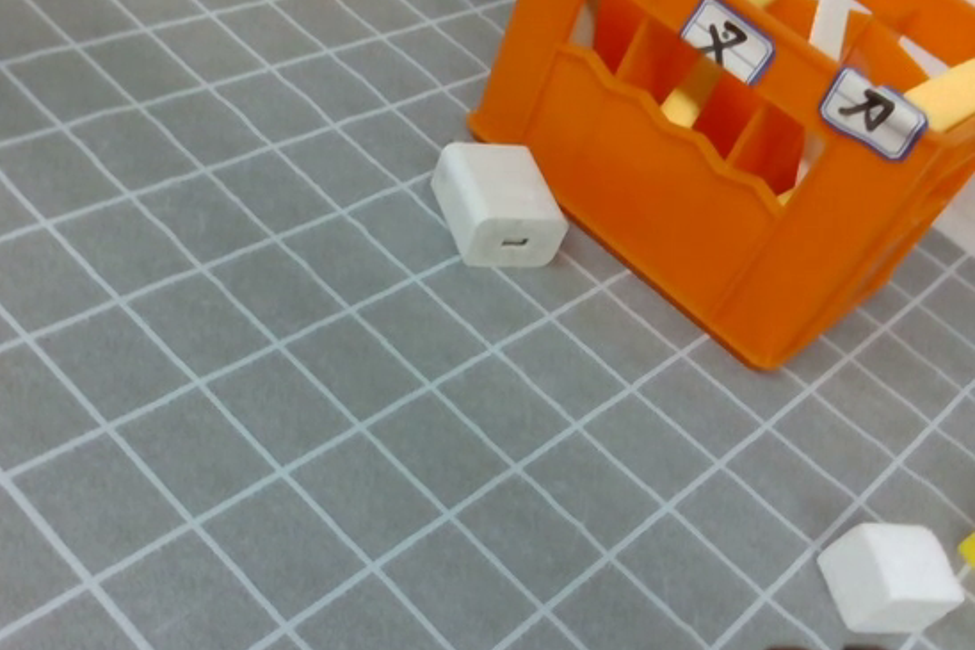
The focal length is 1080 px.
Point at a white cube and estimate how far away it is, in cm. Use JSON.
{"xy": [892, 577], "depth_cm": 39.6}
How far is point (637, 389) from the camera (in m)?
0.466
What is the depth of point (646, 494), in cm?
42.7
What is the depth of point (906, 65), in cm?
45.6
